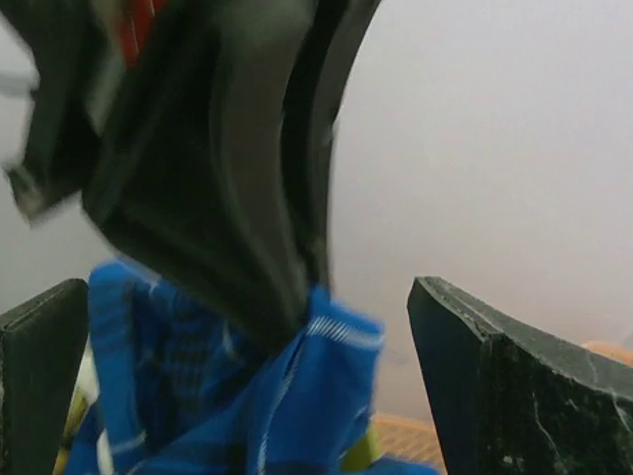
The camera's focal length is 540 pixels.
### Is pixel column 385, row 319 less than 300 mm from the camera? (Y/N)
N

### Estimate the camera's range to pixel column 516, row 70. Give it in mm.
470 mm

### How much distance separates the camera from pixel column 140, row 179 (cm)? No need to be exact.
13 cm

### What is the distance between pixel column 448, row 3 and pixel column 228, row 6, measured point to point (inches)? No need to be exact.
15 in

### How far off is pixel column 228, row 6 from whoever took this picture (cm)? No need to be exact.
9 cm

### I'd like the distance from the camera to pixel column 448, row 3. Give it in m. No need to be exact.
0.43 m

